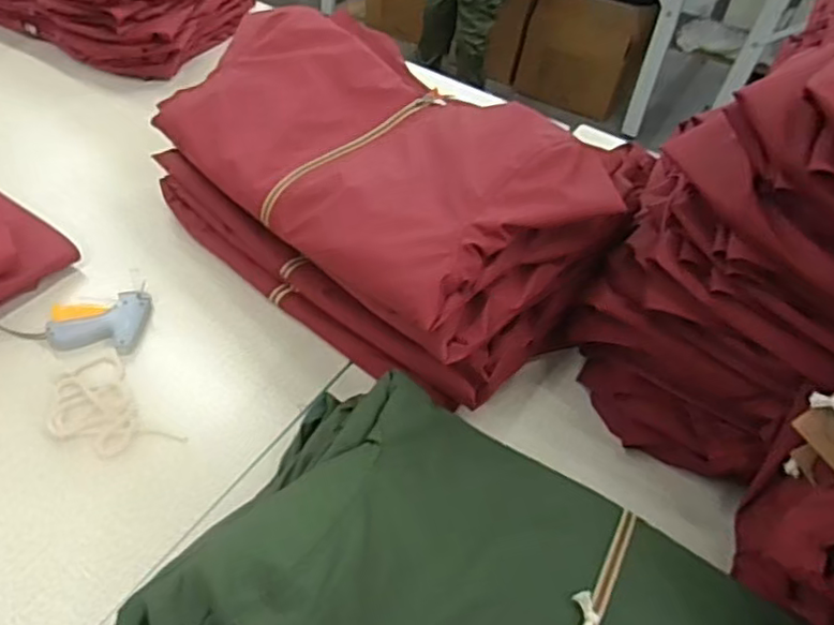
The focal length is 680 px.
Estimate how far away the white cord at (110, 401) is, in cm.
79.9
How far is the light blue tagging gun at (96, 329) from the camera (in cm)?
88.7
